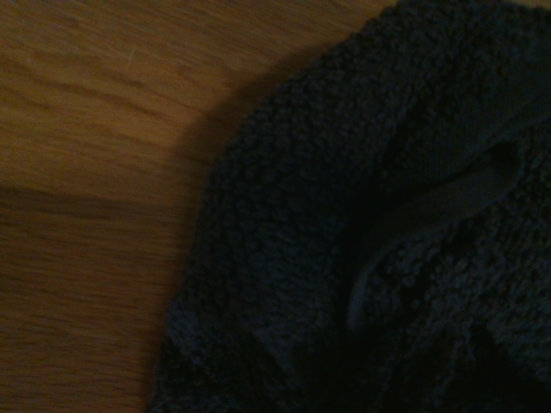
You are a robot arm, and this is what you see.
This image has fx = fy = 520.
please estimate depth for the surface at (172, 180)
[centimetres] 20.0
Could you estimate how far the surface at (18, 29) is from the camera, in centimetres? 19.4
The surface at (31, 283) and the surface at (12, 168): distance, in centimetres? 4.3
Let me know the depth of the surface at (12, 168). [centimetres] 19.2
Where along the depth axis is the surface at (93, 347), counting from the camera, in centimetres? 19.3
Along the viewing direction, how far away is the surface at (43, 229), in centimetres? 19.3
